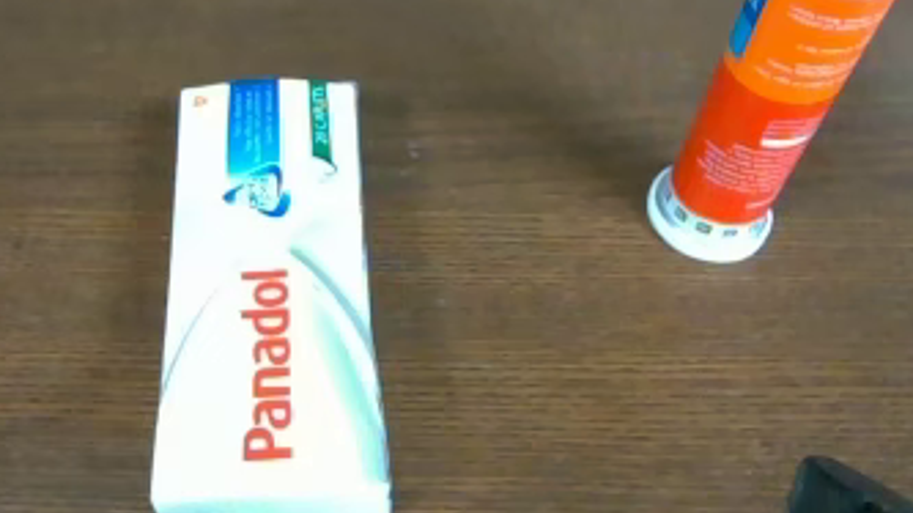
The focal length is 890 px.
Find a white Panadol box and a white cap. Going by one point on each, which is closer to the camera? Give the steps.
White Panadol box: at (267, 423), depth: about 19.6 cm
White cap: at (714, 240), depth: about 25.0 cm
Comparison: 19.6 < 25.0
Closer: white Panadol box
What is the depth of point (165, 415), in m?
0.200
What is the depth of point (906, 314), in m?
0.242
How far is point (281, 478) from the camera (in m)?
0.190
